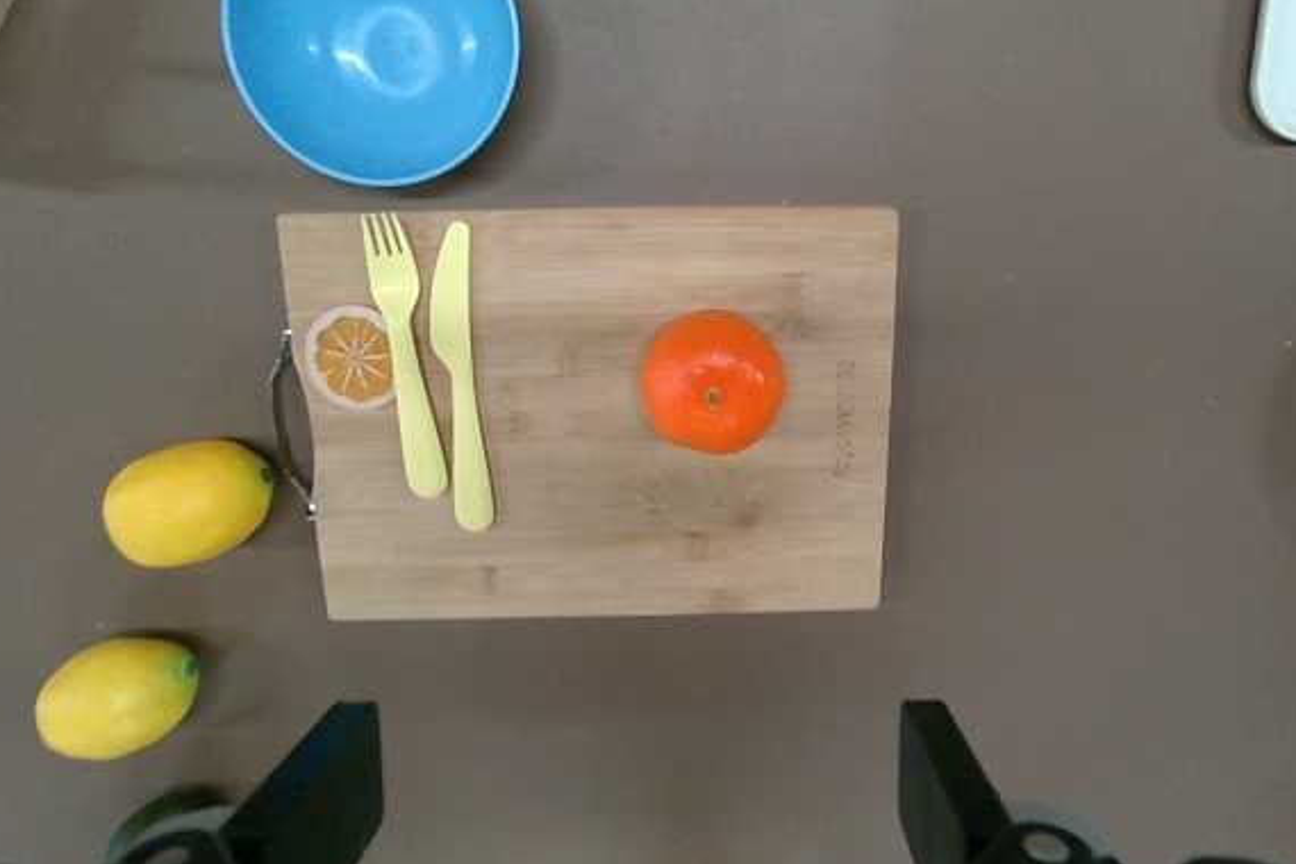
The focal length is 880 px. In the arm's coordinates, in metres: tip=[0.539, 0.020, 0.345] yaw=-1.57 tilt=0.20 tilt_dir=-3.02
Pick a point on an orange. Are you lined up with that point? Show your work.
Orange: at (715, 378)
Spot straight below the gripper: (662, 346)
Gap right in the picture ≈ 0.026 m
Gap up in the picture ≈ -0.013 m
Picture right, in the arm's axes = (cos(yaw), sin(yaw)) = (cos(-1.57), sin(-1.57)) = (0.001, -1.000)
Picture up, in the arm's axes = (-sin(yaw), cos(yaw)) = (1.000, 0.001)
Move = gap right × picture right + gap up × picture up = 0.026 × (0.001, -1.000) + (-0.013) × (1.000, 0.001) = (-0.013, -0.026) m
Target = tip + move = (0.539, 0.020) + (-0.013, -0.026) = (0.526, -0.006) m
Length of the move = √((-0.013)² + (-0.026)²) = 0.029 m
Lined up (within 0.02 m)? 0.029 ≥ 0.02, so no
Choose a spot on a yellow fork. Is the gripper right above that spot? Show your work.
Yellow fork: at (385, 242)
Spot straight below the gripper: (662, 346)
Gap right in the picture ≈ -0.145 m
Gap up in the picture ≈ 0.050 m
Picture right, in the arm's axes = (cos(yaw), sin(yaw)) = (cos(-1.57), sin(-1.57)) = (0.001, -1.000)
Picture up, in the arm's axes = (-sin(yaw), cos(yaw)) = (1.000, 0.001)
Move = gap right × picture right + gap up × picture up = -0.145 × (0.001, -1.000) + 0.050 × (1.000, 0.001) = (0.050, 0.145) m
Target = tip + move = (0.539, 0.020) + (0.050, 0.145) = (0.589, 0.165) m
Length of the move = √(0.050² + 0.145²) = 0.153 m
Lined up (within 0.02 m)? 0.153 ≥ 0.02, so no
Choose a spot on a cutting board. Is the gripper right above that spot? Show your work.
Cutting board: at (624, 524)
Spot straight below the gripper: (662, 346)
Gap right in the picture ≈ -0.025 m
Gap up in the picture ≈ -0.114 m
Picture right, in the arm's axes = (cos(yaw), sin(yaw)) = (cos(-1.57), sin(-1.57)) = (0.001, -1.000)
Picture up, in the arm's axes = (-sin(yaw), cos(yaw)) = (1.000, 0.001)
Move = gap right × picture right + gap up × picture up = -0.025 × (0.001, -1.000) + (-0.114) × (1.000, 0.001) = (-0.114, 0.025) m
Target = tip + move = (0.539, 0.020) + (-0.114, 0.025) = (0.425, 0.045) m
Length of the move = √((-0.114)² + 0.025²) = 0.117 m
Lined up (within 0.02 m)? 0.117 ≥ 0.02, so no
